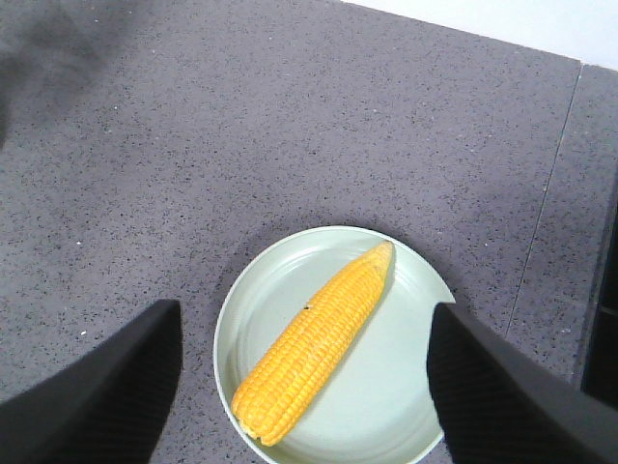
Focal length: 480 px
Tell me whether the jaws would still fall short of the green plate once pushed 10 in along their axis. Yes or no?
No
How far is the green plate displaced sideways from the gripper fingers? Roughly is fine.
Roughly 2 in to the right for the green plate.
